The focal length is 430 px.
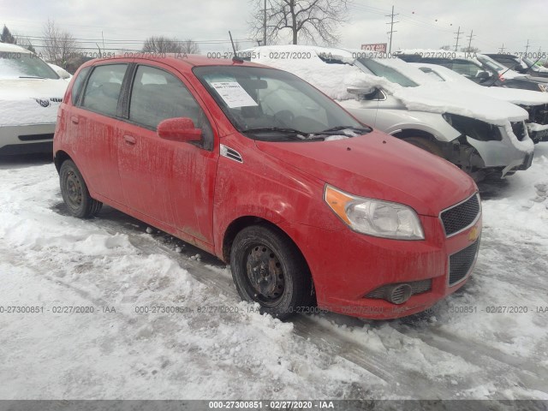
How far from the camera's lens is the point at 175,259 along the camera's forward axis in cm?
367

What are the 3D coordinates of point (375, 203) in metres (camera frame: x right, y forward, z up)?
(0.57, 2.40, 0.01)

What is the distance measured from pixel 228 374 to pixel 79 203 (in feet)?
9.93

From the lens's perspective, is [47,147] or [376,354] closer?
[376,354]

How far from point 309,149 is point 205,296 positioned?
129 cm

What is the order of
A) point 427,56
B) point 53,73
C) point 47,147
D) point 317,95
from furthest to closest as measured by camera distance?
1. point 427,56
2. point 53,73
3. point 47,147
4. point 317,95

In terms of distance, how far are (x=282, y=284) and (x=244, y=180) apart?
72cm

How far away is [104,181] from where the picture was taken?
401 centimetres

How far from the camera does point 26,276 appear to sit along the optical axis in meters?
3.27

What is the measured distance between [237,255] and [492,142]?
12.0ft

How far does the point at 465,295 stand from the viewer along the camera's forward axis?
3168mm

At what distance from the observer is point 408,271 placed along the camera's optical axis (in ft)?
7.75

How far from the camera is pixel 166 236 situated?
4.12 m

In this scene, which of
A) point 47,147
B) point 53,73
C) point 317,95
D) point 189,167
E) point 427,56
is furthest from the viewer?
point 427,56

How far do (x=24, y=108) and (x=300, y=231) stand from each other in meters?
5.86

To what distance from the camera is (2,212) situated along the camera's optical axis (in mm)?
4422

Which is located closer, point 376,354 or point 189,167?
point 376,354

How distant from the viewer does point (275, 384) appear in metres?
2.26

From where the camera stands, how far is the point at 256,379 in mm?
2289

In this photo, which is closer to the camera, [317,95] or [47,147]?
[317,95]

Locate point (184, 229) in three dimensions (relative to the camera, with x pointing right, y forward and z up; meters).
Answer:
(-0.70, 3.32, -0.18)

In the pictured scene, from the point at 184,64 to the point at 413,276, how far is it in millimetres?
2357

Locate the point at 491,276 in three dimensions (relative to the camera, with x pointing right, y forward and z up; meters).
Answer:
(1.78, 3.49, -0.58)
